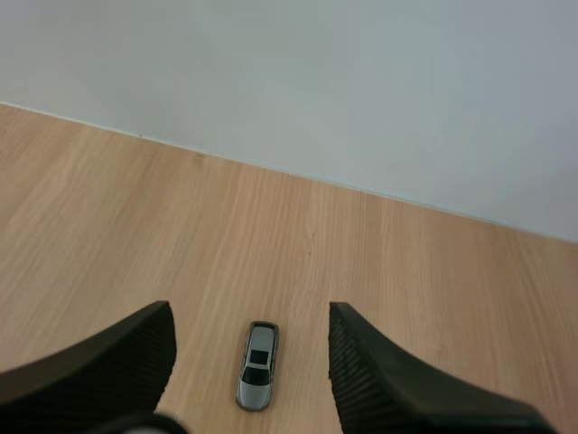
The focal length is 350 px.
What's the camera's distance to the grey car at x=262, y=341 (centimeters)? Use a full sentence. The distance from the camera to the grey car at x=262, y=341 is 27.7 centimeters.
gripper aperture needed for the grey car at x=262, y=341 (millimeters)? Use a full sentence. The true width of the grey car at x=262, y=341 is 24 millimeters.
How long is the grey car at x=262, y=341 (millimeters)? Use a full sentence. Physically, the grey car at x=262, y=341 is about 65 millimeters in length.
